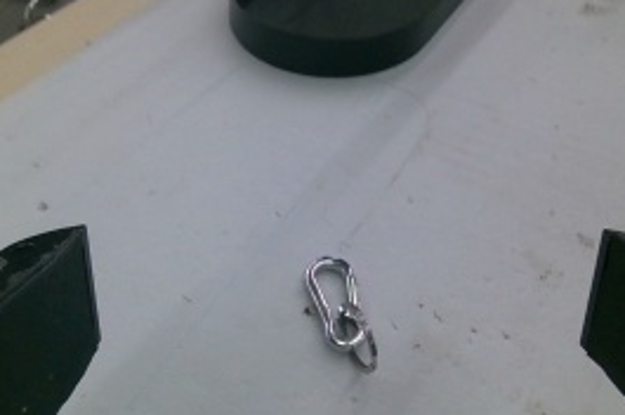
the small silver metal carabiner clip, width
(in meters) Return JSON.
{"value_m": 0.017}

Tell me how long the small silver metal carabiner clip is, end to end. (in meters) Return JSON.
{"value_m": 0.055}

